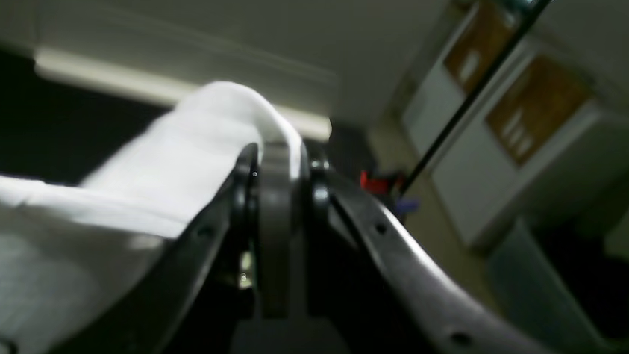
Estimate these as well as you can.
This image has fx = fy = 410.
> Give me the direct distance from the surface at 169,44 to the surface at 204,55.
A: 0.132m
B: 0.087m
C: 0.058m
C
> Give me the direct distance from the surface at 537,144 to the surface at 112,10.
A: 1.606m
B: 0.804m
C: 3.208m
A
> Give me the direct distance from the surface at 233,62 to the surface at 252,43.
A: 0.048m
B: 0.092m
A
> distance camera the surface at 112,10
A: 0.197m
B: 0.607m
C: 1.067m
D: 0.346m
B
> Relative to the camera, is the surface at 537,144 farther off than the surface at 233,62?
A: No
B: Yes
B
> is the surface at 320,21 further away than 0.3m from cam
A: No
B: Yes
B
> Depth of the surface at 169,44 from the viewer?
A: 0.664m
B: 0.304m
A
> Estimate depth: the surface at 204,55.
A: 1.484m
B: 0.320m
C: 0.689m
C
